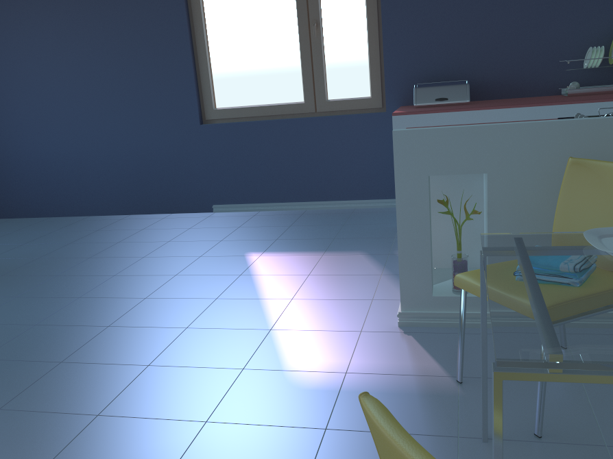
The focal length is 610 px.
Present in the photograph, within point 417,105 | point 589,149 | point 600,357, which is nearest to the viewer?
point 600,357

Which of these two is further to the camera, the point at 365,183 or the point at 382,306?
the point at 365,183

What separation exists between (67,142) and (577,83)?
13.0 feet

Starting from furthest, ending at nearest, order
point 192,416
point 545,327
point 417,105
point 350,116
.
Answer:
point 350,116 → point 417,105 → point 192,416 → point 545,327

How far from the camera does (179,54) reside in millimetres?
4718

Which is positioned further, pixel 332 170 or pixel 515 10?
pixel 332 170

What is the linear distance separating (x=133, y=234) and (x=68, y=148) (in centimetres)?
123

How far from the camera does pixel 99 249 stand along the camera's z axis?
4.16 meters

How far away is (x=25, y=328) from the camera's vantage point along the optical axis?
9.31 ft

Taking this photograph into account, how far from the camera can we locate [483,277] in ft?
5.16

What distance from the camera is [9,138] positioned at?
5270 millimetres

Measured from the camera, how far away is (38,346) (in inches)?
103

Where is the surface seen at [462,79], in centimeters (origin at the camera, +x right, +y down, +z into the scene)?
(110, -105, 428)

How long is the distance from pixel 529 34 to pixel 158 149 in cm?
292

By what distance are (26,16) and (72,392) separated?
152 inches

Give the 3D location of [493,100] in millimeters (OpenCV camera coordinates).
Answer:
(1294, -895, 4216)

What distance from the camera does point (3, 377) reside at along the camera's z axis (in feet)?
7.72

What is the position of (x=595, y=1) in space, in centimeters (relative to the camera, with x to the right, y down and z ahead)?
(188, -148, 397)

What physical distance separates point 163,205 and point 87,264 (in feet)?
4.48

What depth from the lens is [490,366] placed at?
2.11m

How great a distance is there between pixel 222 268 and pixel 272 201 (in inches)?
57.6

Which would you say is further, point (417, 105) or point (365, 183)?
point (365, 183)

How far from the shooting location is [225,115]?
15.8 ft
